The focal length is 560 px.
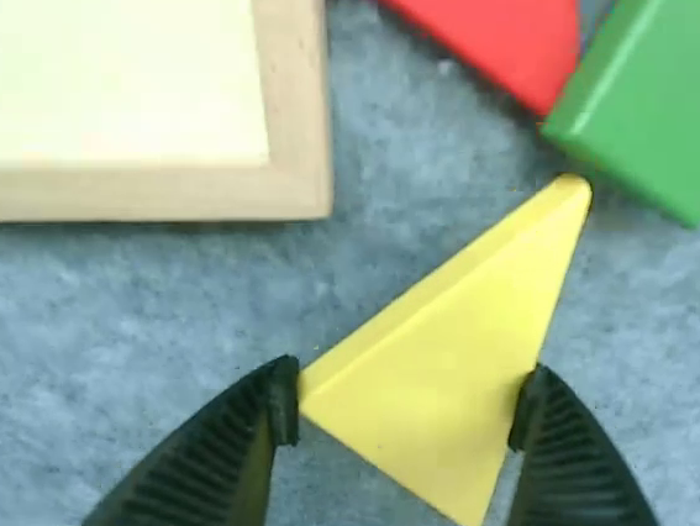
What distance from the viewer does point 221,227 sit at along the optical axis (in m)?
0.114

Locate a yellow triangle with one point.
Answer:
[450, 383]

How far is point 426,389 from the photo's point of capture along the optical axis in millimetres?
109

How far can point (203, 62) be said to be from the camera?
0.310ft

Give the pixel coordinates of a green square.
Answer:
(653,91)

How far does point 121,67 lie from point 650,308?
0.373 ft

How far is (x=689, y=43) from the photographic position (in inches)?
3.22

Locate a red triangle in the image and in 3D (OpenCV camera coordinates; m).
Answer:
(487,16), at (0.021, -0.038, 0.088)

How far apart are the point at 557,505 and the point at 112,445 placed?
0.358 ft

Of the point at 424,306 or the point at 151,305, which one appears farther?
the point at 151,305

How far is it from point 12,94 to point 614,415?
0.143 meters

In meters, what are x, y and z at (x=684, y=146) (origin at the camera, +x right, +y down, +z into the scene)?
(0.053, -0.018, 0.088)

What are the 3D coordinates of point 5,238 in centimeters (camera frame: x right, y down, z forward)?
(-7.2, -0.5, 11.7)

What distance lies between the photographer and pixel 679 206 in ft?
0.305

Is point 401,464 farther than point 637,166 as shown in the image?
Yes

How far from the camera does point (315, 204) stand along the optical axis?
9.4 centimetres

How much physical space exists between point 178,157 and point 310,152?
26mm

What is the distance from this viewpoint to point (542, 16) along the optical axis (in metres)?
0.088

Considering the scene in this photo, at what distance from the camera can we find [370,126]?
10.3 centimetres
